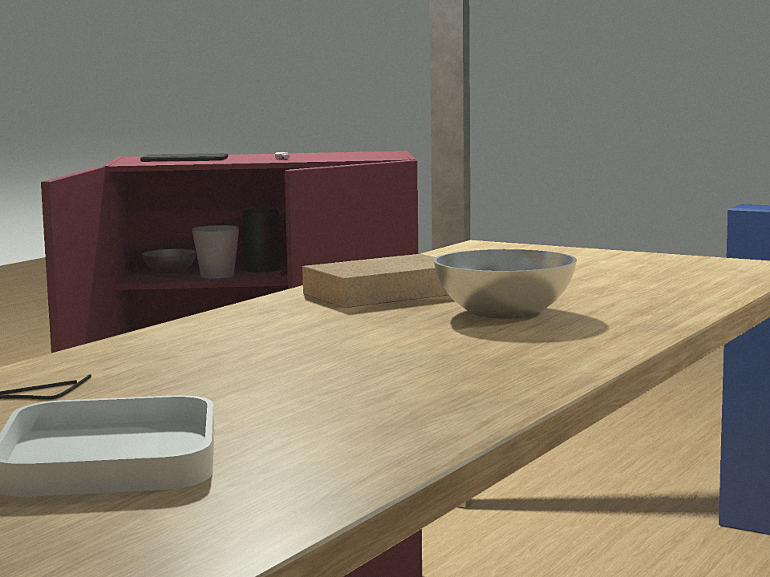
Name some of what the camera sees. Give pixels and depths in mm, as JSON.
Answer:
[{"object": "box", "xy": [373, 280], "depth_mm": 1473}]

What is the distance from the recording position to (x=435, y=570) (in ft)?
9.006

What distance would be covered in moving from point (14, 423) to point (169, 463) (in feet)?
0.508

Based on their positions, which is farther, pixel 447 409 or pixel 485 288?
pixel 485 288

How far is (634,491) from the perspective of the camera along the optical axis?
3.206 m

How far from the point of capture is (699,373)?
4.345 m

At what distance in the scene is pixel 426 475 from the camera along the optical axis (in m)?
0.885

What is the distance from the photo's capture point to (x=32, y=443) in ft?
3.157

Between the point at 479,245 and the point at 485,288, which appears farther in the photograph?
the point at 479,245

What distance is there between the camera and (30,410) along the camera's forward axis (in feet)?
3.254

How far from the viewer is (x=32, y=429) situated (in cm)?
99.4

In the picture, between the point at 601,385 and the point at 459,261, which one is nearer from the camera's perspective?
the point at 601,385

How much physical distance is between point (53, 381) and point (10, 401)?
6.8 centimetres

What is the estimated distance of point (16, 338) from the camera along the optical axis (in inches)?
198.48

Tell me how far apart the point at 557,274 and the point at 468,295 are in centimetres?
9.2

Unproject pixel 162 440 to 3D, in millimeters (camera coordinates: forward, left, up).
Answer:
(965, 160, -109)

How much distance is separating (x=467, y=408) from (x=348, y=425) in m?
0.101

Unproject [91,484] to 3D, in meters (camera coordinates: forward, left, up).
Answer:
(0.859, 0.188, -0.125)
